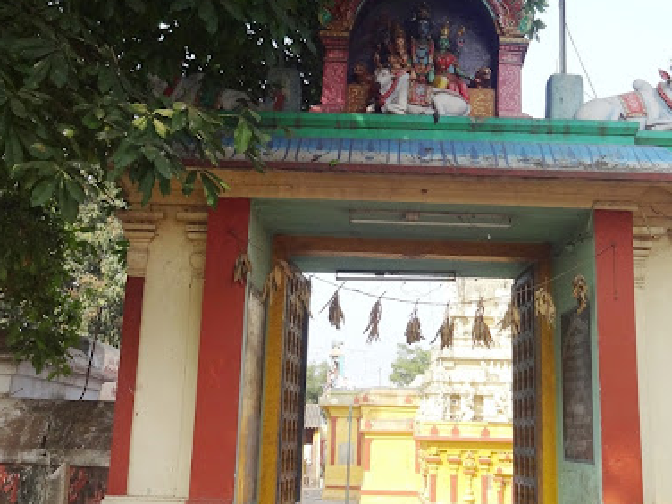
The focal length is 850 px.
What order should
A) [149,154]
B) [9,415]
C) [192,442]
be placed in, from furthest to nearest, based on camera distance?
[9,415], [192,442], [149,154]

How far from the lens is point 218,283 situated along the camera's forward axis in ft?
21.6

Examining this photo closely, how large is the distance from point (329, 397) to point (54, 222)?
22303 millimetres

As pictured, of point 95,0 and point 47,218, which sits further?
point 47,218

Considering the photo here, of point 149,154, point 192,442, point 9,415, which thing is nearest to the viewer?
point 149,154

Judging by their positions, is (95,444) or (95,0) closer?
(95,0)

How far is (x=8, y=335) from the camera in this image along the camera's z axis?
7.80 m

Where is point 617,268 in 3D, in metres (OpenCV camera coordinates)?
(2.19, 0.13, 6.46)

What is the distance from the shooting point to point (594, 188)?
656 centimetres

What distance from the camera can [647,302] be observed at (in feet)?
22.0

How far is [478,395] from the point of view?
20950mm

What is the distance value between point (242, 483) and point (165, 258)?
1877 mm

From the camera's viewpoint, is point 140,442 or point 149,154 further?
point 140,442

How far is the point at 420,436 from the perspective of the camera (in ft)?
65.0

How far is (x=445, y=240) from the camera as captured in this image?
322 inches

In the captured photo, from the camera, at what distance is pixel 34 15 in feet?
15.8

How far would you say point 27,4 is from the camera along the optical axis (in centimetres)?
500

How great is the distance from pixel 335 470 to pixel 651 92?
24.0 m

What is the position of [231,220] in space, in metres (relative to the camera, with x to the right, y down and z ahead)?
(-0.82, -0.25, 6.72)

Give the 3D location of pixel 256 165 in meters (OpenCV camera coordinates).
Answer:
(-0.53, -0.58, 5.66)

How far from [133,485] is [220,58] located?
3.30 meters

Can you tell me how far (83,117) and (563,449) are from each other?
16.5ft

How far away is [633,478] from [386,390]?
69.4 ft
